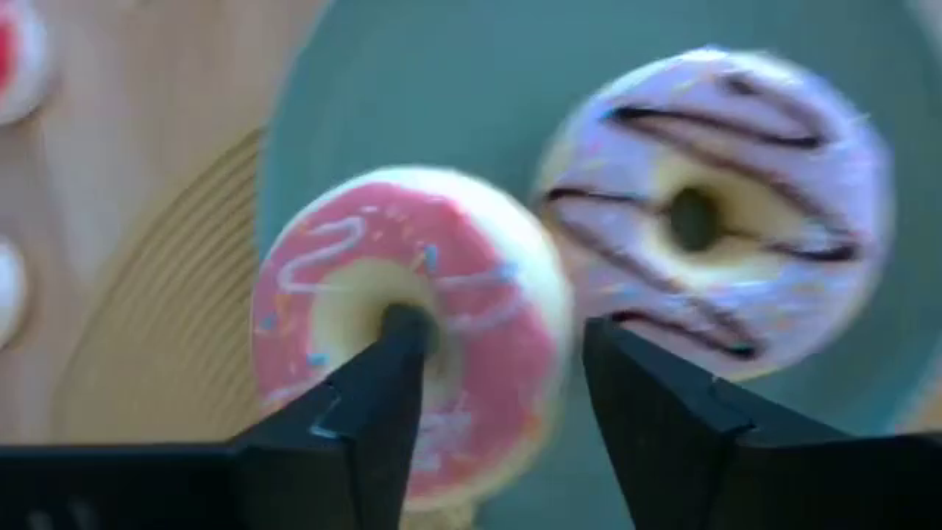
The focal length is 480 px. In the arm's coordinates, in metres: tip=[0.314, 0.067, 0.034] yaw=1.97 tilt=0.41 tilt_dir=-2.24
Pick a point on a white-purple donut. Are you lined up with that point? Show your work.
White-purple donut: at (723, 206)
Going straight down, the gripper lands at: (515, 347)
Gap right in the picture ≈ 0.050 m
Gap up in the picture ≈ 0.033 m
Picture right, in the arm's axes = (cos(yaw), sin(yaw)) = (cos(1.97), sin(1.97)) = (-0.389, 0.921)
Picture up, in the arm's axes = (-sin(yaw), cos(yaw)) = (-0.921, -0.389)
Move = gap right · picture right + gap up · picture up = 0.050 · (-0.389, 0.921) + 0.033 · (-0.921, -0.389) = (-0.050, 0.033) m
Target = tip + move = (0.314, 0.067) + (-0.050, 0.033) = (0.264, 0.100) m
Length of the move = √((-0.050)² + 0.033²) = 0.060 m
Lined up (within 0.02 m)? 0.060 ≥ 0.02, so no
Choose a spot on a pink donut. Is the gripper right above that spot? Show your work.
Pink donut: at (405, 318)
Going straight down, the gripper lands at: (515, 347)
Gap right in the picture ≈ -0.023 m
Gap up in the picture ≈ 0.007 m
Picture right, in the arm's axes = (cos(yaw), sin(yaw)) = (cos(1.97), sin(1.97)) = (-0.389, 0.921)
Picture up, in the arm's axes = (-sin(yaw), cos(yaw)) = (-0.921, -0.389)
Move = gap right · picture right + gap up · picture up = -0.023 · (-0.389, 0.921) + 0.007 · (-0.921, -0.389) = (0.002, -0.024) m
Target = tip + move = (0.314, 0.067) + (0.002, -0.024) = (0.316, 0.043) m
Length of the move = √(0.002² + (-0.024)²) = 0.024 m
Lined up (within 0.02 m)? 0.024 ≥ 0.02, so no
